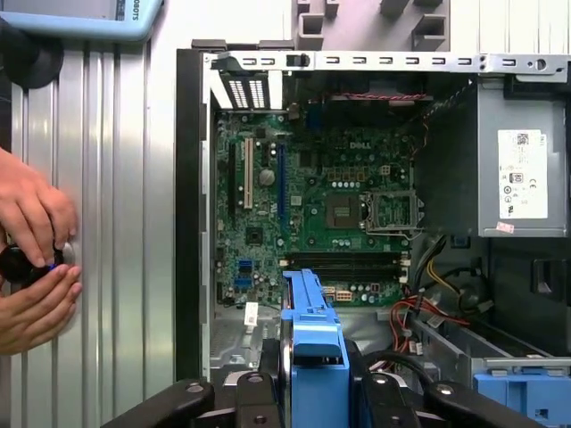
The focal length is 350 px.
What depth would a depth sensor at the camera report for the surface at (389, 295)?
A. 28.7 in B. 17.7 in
B
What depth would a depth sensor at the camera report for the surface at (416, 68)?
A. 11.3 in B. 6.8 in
A
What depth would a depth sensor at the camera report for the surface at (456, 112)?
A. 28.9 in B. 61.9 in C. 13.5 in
C
